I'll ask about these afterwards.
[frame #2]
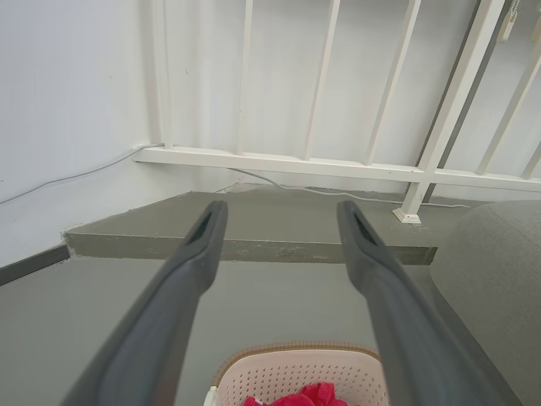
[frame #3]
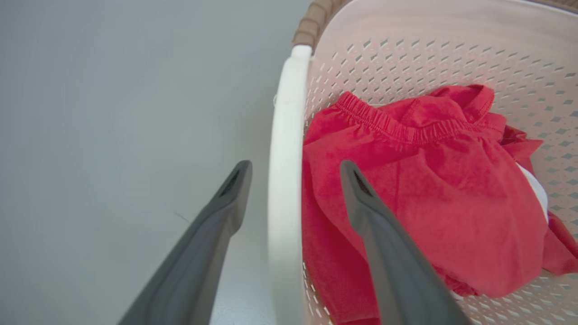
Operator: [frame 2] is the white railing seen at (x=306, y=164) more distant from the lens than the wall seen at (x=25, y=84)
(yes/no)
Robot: yes
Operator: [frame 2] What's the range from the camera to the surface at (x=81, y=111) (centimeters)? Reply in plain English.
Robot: The z-distance from the camera to the surface at (x=81, y=111) is 57.2 centimetres.
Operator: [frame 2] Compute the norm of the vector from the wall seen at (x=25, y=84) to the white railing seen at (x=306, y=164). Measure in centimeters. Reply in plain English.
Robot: A string stretched from the wall seen at (x=25, y=84) to the white railing seen at (x=306, y=164) would measure 63.6 centimetres.
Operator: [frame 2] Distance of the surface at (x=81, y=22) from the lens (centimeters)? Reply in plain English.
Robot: The distance from the camera to the surface at (x=81, y=22) comes out to 50.2 centimetres.
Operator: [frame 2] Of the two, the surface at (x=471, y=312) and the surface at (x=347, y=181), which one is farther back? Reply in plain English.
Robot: Of the surface at (x=471, y=312) and the surface at (x=347, y=181), the one with the larger depth is the surface at (x=347, y=181).
